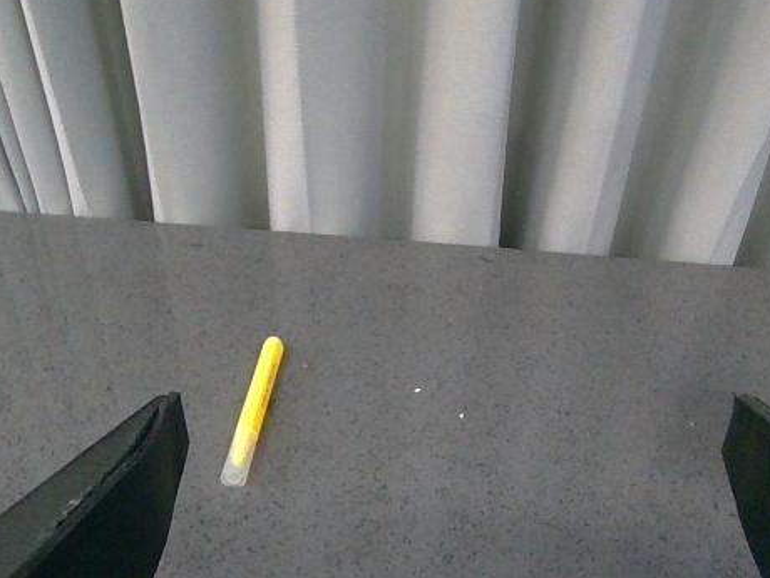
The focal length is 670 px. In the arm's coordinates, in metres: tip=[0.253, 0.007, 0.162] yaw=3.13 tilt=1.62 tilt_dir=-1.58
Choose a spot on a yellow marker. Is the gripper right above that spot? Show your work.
Yellow marker: at (233, 476)
Going straight down, the gripper lands: below the picture
Error right in the picture ≈ -0.097 m
Error up in the picture ≈ 0.225 m
Picture right, in the arm's axes = (cos(yaw), sin(yaw)) = (cos(3.13), sin(3.13)) = (-1.000, 0.012)
Picture up, in the arm's axes = (-sin(yaw), cos(yaw)) = (-0.012, -1.000)
Move = error right · picture right + error up · picture up = -0.097 · (-1.000, 0.012) + 0.225 · (-0.012, -1.000) = (0.094, -0.226) m
Target = tip + move = (0.253, 0.007) + (0.094, -0.226) = (0.347, -0.219) m
Distance to move = √(0.094² + (-0.226)²) = 0.245 m
Lined up (within 0.02 m)? 0.245 ≥ 0.02, so no
